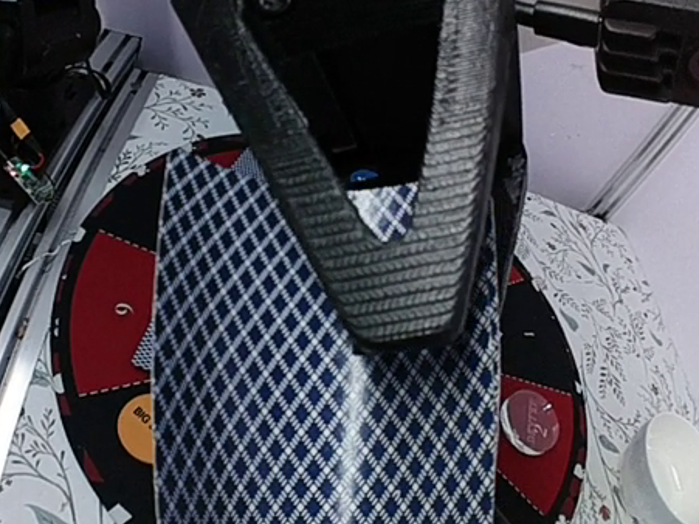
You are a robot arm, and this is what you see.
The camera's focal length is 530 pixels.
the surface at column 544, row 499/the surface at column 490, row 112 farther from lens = surface at column 544, row 499
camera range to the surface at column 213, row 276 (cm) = 7.6
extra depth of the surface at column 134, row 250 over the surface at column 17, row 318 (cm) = 6.2
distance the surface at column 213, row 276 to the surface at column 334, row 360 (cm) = 2.1
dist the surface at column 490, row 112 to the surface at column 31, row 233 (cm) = 40.1
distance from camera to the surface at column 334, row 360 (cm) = 7.3
